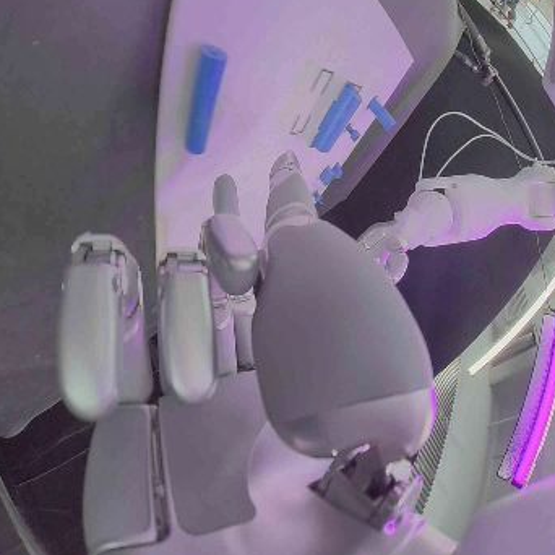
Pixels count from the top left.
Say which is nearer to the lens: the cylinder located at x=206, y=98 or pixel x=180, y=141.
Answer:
The cylinder located at x=206, y=98.
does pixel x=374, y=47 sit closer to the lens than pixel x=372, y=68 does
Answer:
Yes.
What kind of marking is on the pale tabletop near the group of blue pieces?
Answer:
Thin dark rectangular outlines.
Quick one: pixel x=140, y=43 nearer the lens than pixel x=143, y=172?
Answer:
Yes.
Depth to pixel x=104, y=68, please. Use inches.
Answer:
Approx. 2.2 inches.
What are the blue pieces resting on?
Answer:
A pale, light-coloured tabletop.
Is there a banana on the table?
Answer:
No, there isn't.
